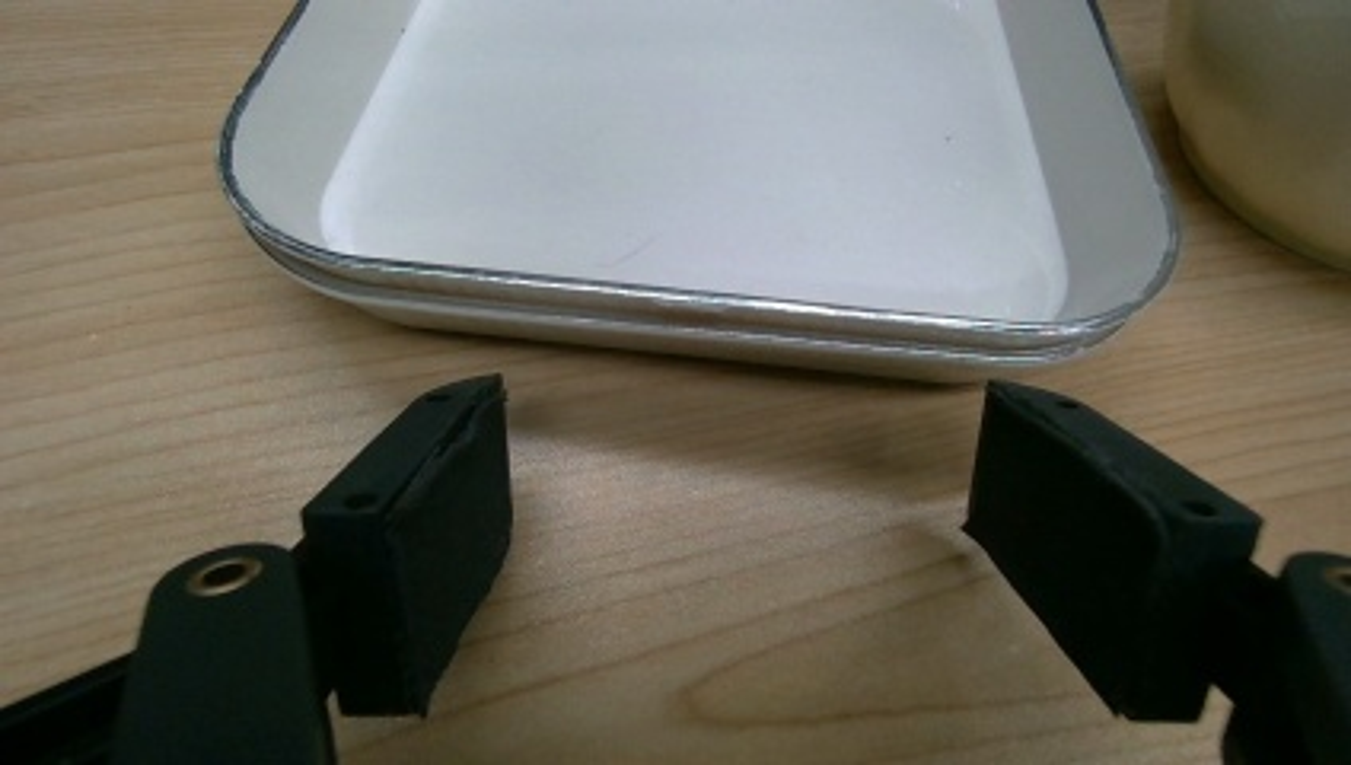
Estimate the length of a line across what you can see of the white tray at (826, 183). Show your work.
Physical span ≈ 14.6 cm
Edge pixels: (227, 189), (1164, 189)
Span in the image = 1164 − 227 = 937 px
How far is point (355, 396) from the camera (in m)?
0.113
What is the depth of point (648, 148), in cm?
13.8
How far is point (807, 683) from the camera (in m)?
0.096
